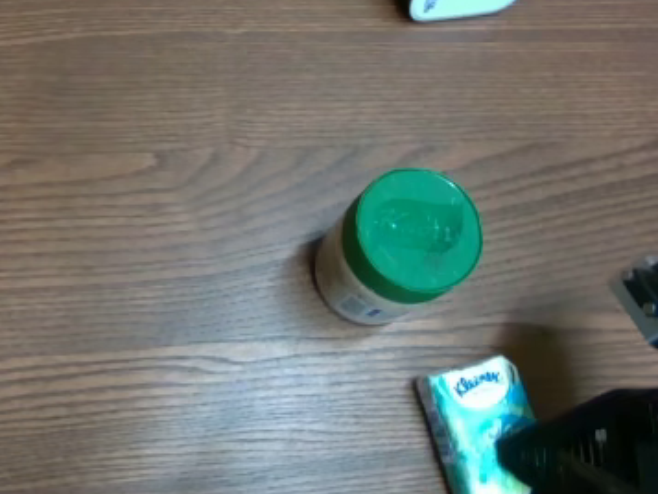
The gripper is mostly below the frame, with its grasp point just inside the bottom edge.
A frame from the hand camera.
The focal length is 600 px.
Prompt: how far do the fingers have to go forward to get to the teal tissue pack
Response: 19 centimetres

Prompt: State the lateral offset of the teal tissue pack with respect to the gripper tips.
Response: 12 centimetres to the right

